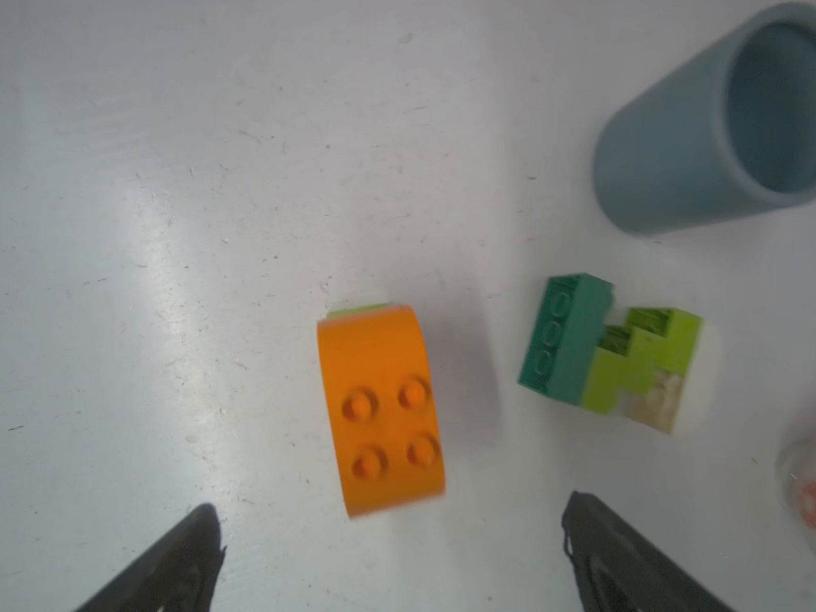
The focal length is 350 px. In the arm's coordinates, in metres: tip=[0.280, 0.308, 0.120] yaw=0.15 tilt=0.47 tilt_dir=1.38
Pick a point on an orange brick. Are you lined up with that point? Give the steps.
Orange brick: at (382, 408)
Where the gripper would land: (379, 498)
Error right in the picture ~ 0.000 m
Error up in the picture ~ 0.025 m
Picture right, in the arm's axes = (cos(yaw), sin(yaw)) = (cos(0.15), sin(0.15)) = (0.989, 0.149)
Picture up, in the arm's axes = (-sin(yaw), cos(yaw)) = (-0.149, 0.989)
Move = error right * picture right + error up * picture up = 0.000 * (0.989, 0.149) + 0.025 * (-0.149, 0.989) = (-0.004, 0.025) m
Goal = tip + move = (0.280, 0.308) + (-0.004, 0.025) = (0.276, 0.333) m
Distance to move = sqrt((-0.004)**2 + 0.025**2) = 0.025 m
Lined up (within 0.02 m)? 0.025 >= 0.02, so no
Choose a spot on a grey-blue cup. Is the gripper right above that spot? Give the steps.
Grey-blue cup: at (719, 119)
Where the gripper would land: (379, 498)
Error right in the picture ~ 0.131 m
Error up in the picture ~ 0.123 m
Picture right, in the arm's axes = (cos(yaw), sin(yaw)) = (cos(0.15), sin(0.15)) = (0.989, 0.149)
Picture up, in the arm's axes = (-sin(yaw), cos(yaw)) = (-0.149, 0.989)
Move = error right * picture right + error up * picture up = 0.131 * (0.989, 0.149) + 0.123 * (-0.149, 0.989) = (0.111, 0.141) m
Goal = tip + move = (0.280, 0.308) + (0.111, 0.141) = (0.391, 0.449) m
Distance to move = sqrt(0.111**2 + 0.141**2) = 0.179 m
Lined up (within 0.02 m)? 0.179 >= 0.02, so no
